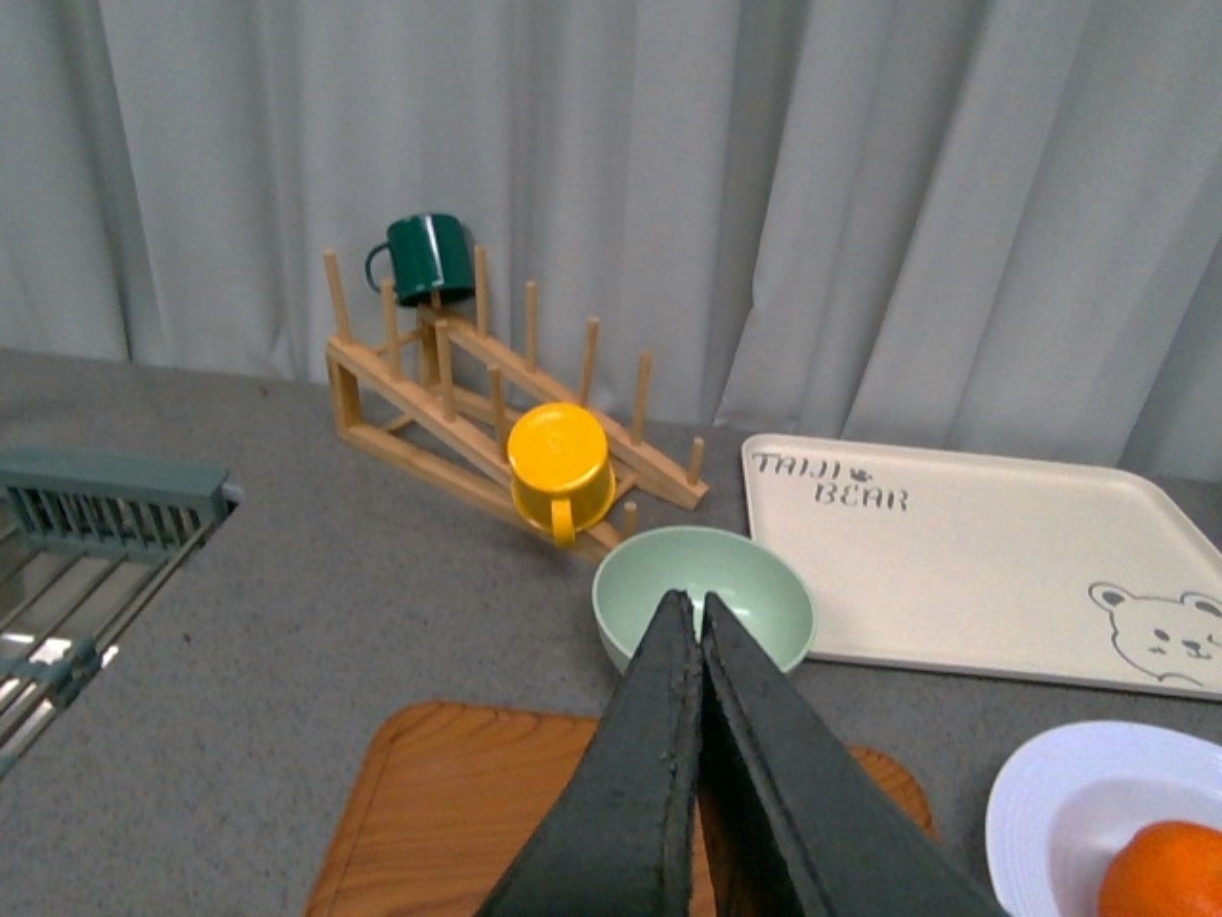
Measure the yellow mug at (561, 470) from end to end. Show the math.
Real size ≈ 9.5 cm
Edge pixels: (554, 404), (569, 545)
Apparent size = √((569 - 554)² + (545 - 404)²) = 142 px
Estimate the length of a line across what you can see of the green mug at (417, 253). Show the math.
Real size ≈ 7.1 cm
Edge pixels: (414, 216), (422, 298)
Apparent size = √((422 - 414)² + (298 - 216)²) = 82 px
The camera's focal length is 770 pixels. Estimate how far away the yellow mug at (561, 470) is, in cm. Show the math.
Distance from the camera = focal length × real size / apparent size = 770 × 9.5 / 142 = 51.5 cm
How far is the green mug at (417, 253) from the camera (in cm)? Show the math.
Distance from the camera = focal length × real size / apparent size = 770 × 7.1 / 82 = 66.7 cm
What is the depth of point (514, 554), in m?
0.576
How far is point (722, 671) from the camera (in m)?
0.081
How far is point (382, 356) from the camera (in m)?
0.645
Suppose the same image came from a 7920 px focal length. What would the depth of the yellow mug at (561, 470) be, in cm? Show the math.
Distance from the camera = focal length × real size / apparent size = 7920 × 9.5 / 142 = 529.9 cm
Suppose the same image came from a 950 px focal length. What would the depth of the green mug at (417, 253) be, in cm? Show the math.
Distance from the camera = focal length × real size / apparent size = 950 × 7.1 / 82 = 82.3 cm
